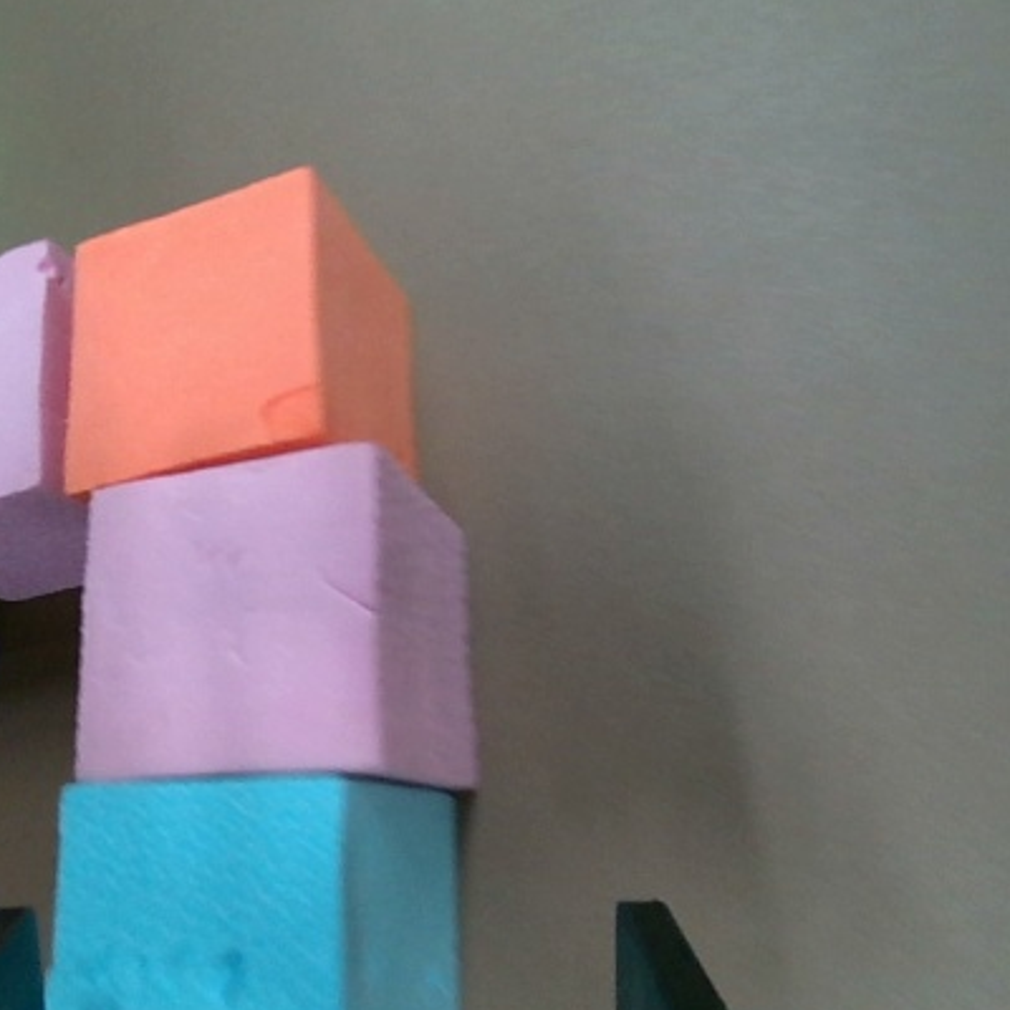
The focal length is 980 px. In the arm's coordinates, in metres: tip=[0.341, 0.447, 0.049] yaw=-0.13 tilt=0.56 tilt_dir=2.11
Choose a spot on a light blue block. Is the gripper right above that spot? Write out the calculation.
Light blue block: pixel (251, 980)
Where the gripper would land: (330, 920)
Offset right in the picture ≈ -0.009 m
Offset up in the picture ≈ -0.008 m
Picture right, in the arm's axes = (cos(yaw), sin(yaw)) = (cos(-0.13), sin(-0.13)) = (0.992, -0.130)
Picture up, in the arm's axes = (-sin(yaw), cos(yaw)) = (0.130, 0.992)
Move = offset right × picture right + offset up × picture up = -0.009 × (0.992, -0.130) + (-0.008) × (0.130, 0.992) = (-0.010, -0.007) m
Target = tip + move = (0.341, 0.447) + (-0.010, -0.007) = (0.331, 0.440) m
Length of the move = √((-0.010)² + (-0.007)²) = 0.012 m
Lined up (within 0.02 m)? 0.012 < 0.02, so yes
